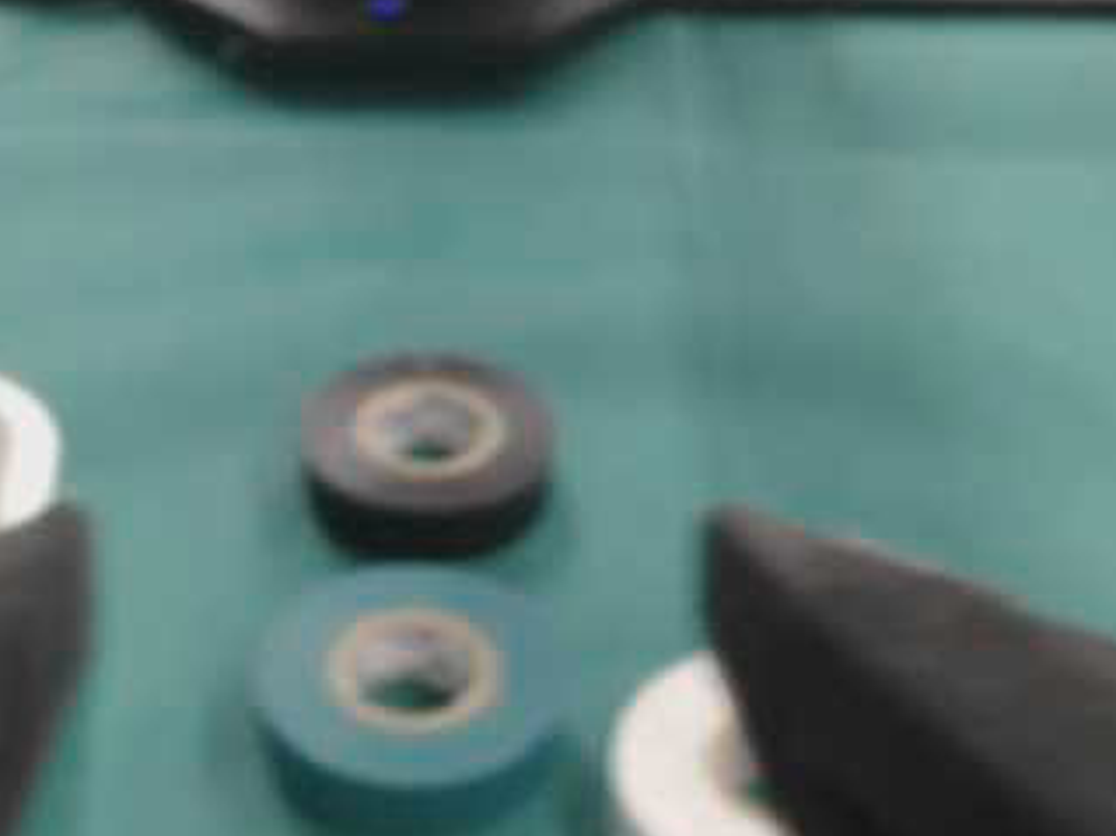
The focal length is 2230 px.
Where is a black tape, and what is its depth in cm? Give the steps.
Pixel: (344, 459)
Edges: (302, 456), (551, 456)
Span in pixels = 551 - 302 = 249 px
Physical span: about 6.4 cm
Distance = focal length * physical span / span in pixels = 2230 * 6.4 / 249 = 57.3 cm
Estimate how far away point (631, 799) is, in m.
0.482
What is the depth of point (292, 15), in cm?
74.1
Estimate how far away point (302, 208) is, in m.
0.697
